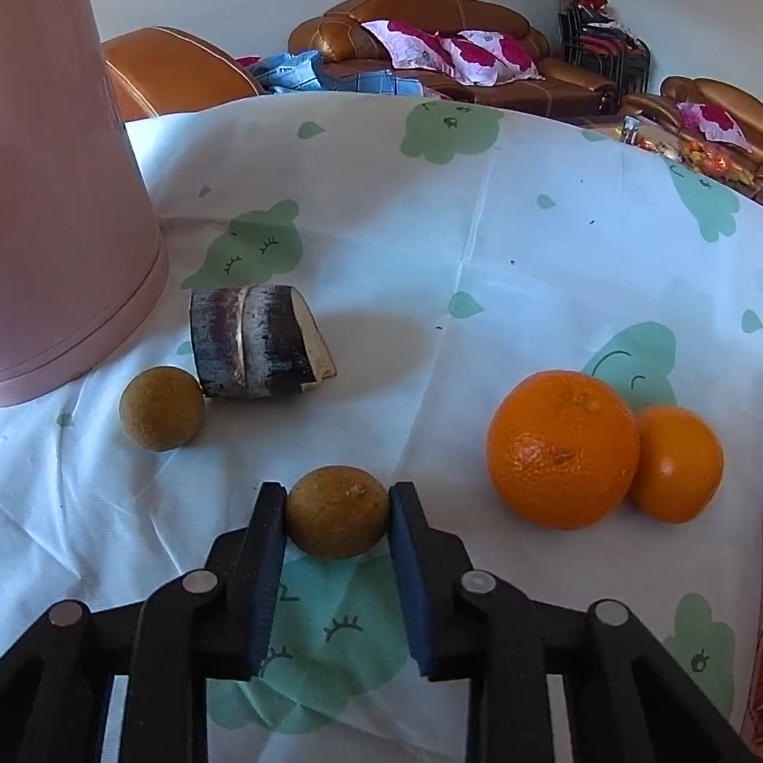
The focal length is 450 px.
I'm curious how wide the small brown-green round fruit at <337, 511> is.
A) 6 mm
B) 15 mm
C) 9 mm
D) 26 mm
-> D)
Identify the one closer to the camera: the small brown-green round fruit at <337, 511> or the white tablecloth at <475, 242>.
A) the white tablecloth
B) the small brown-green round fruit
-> B)
